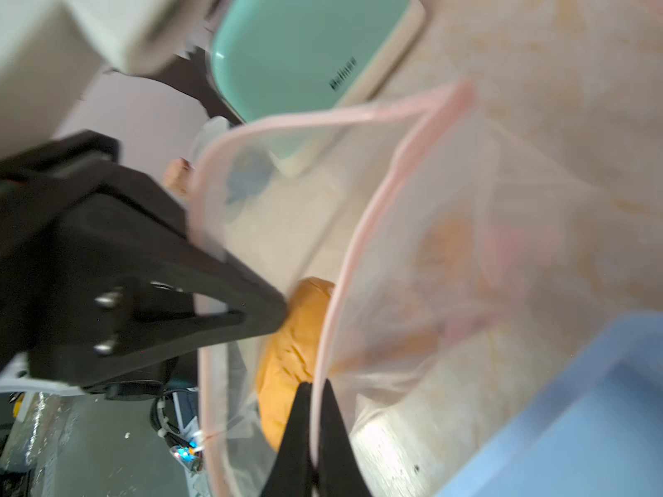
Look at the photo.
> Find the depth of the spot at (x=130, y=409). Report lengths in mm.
438
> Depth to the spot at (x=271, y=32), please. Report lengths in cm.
28.1
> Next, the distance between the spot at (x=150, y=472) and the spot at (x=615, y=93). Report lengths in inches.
25.1
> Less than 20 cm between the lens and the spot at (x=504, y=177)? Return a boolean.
false
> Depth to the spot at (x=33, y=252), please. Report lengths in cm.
7.2
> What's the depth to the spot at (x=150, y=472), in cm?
37.3
